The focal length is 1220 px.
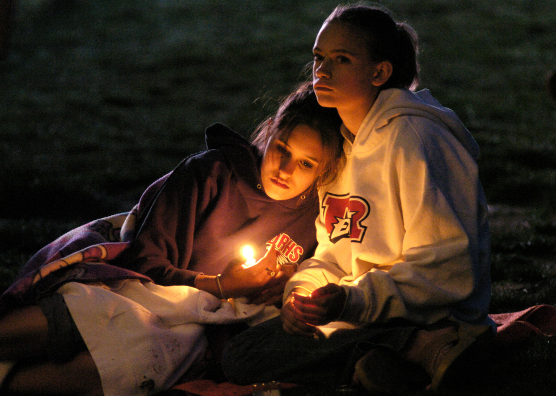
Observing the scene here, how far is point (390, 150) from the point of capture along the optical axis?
18.0 ft

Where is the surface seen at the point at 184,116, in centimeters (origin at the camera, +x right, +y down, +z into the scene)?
(-163, -141, 2127)

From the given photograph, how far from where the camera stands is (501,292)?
26.3 feet

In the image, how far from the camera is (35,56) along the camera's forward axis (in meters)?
27.7

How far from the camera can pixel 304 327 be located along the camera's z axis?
17.4 feet

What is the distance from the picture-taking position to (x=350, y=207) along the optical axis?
5812 mm

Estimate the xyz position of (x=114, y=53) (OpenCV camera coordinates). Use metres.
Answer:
(-3.76, -3.32, 28.08)

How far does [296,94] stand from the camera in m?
6.64

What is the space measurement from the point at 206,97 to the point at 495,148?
829 cm

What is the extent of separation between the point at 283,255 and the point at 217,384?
4.04 ft

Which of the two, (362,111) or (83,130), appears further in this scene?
(83,130)

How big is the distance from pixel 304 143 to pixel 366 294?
4.38 ft

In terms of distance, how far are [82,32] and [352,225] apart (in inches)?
1004

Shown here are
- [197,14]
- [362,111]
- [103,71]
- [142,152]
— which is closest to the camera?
[362,111]

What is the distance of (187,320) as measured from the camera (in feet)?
19.2

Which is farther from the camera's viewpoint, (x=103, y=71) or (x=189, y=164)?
(x=103, y=71)

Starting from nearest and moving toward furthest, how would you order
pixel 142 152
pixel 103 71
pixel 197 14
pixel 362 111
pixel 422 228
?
pixel 422 228 < pixel 362 111 < pixel 142 152 < pixel 103 71 < pixel 197 14

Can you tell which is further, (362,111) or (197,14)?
(197,14)

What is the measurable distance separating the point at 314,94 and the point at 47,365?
209cm

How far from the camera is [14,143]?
1780 cm

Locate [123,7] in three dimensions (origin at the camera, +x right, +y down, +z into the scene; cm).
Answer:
(-421, -520, 3328)

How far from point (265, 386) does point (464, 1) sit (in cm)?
2822

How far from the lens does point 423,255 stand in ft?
16.6
